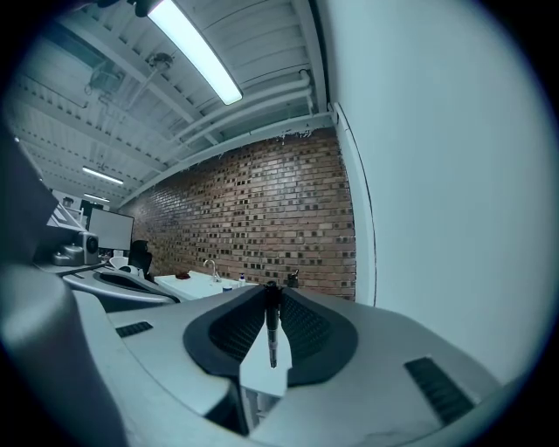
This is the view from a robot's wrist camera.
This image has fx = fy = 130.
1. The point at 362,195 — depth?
68.3 cm
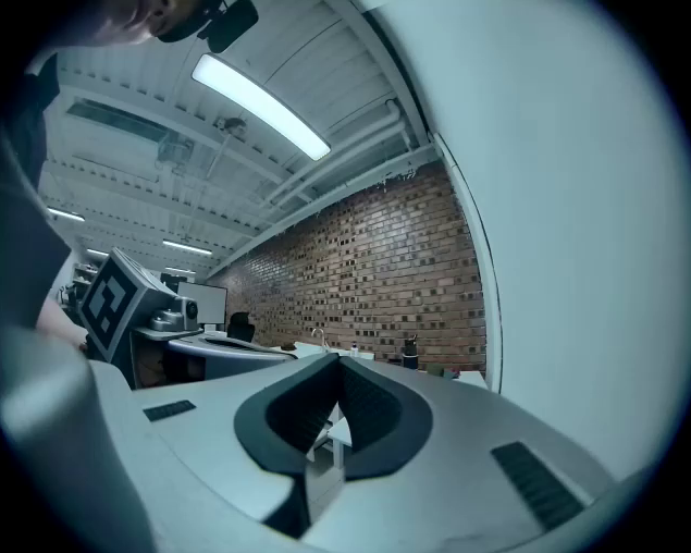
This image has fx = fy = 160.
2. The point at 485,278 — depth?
79.9 cm
